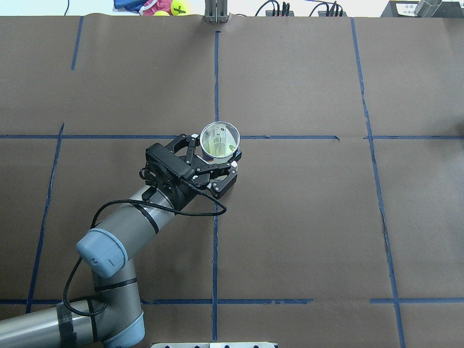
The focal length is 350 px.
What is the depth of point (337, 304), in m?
0.76
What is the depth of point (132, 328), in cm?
60.1
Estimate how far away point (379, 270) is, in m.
0.79
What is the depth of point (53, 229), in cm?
81.2
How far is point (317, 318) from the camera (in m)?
0.74
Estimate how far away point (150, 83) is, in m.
0.95
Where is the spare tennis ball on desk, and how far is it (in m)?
(177, 7), 1.120 m
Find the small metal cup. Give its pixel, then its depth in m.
(423, 10), 1.078 m
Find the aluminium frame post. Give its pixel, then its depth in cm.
(216, 12), 99.3 cm
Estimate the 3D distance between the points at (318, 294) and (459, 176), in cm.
46.7
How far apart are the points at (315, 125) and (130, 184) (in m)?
0.50
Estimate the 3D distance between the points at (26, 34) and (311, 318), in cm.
108.3
